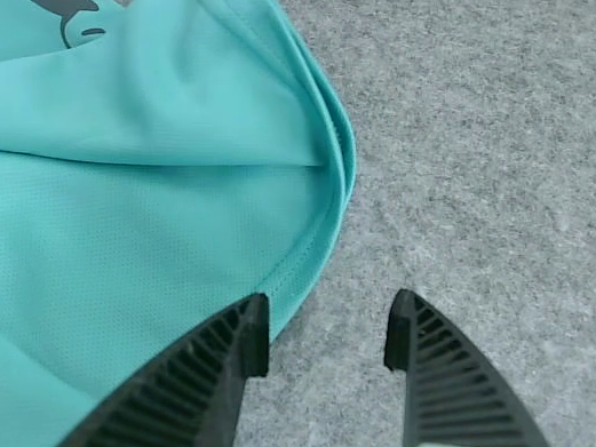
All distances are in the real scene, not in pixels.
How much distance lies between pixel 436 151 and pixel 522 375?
97 mm

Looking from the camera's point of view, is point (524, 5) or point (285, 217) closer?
point (285, 217)

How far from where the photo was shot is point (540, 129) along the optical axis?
23.5cm

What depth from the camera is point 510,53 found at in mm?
251

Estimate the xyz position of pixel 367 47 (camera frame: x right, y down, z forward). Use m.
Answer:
(0.033, -0.084, 0.244)

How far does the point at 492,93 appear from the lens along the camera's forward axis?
0.241 meters

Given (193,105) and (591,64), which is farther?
(591,64)

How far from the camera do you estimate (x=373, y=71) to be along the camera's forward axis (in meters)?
0.239

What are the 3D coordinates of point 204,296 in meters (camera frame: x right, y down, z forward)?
(-0.034, 0.027, 0.192)

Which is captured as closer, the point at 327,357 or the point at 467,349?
the point at 467,349

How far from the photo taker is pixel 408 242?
208 millimetres

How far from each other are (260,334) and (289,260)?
0.080 m

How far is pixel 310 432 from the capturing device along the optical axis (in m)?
0.180

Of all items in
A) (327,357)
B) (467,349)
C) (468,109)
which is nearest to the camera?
(467,349)

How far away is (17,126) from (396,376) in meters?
0.168

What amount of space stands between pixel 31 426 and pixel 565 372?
183mm

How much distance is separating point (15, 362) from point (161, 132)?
9.3cm

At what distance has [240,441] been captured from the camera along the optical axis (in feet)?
0.581

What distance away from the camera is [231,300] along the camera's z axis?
0.630 feet

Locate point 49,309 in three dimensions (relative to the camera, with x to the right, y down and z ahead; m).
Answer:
(-0.086, 0.030, 0.186)

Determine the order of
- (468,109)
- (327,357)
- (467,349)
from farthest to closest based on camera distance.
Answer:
(468,109), (327,357), (467,349)

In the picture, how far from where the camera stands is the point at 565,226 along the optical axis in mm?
217

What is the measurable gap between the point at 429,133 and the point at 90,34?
0.150 meters
